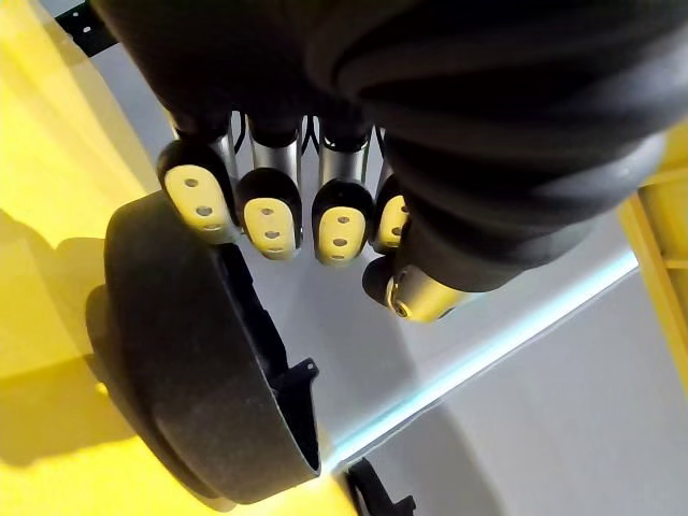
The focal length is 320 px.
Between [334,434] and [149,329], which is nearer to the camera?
[149,329]

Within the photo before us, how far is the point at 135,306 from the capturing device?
4.27 inches

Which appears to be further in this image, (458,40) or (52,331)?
(52,331)

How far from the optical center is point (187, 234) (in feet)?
0.394

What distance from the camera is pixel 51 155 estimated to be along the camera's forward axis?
161 millimetres

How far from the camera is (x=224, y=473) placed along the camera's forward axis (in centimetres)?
11.4

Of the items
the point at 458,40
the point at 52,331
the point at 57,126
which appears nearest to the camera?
the point at 458,40

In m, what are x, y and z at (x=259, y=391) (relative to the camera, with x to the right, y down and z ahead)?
(-0.031, 0.042, 0.112)

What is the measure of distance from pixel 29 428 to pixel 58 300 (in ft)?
0.155

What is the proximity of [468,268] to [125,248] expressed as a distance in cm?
11.6

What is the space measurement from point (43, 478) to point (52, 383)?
26 mm

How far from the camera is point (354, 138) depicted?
94 millimetres

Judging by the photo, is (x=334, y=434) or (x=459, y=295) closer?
(x=459, y=295)

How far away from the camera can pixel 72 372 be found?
0.303 feet

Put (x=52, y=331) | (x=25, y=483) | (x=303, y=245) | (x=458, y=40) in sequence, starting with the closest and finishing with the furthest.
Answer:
(x=458, y=40), (x=25, y=483), (x=52, y=331), (x=303, y=245)

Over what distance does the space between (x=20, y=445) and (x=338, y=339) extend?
29.94 inches

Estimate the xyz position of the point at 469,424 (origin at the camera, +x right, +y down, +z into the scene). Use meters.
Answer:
(0.328, 0.431, 0.909)

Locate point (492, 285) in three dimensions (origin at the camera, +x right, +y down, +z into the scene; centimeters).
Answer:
(3.2, 0.4, 7.4)

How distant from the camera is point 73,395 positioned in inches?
3.47

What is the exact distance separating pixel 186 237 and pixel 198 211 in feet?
0.091

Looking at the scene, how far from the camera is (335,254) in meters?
0.111

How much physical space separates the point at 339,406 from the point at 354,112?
0.841m

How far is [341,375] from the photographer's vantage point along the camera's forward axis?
0.822m
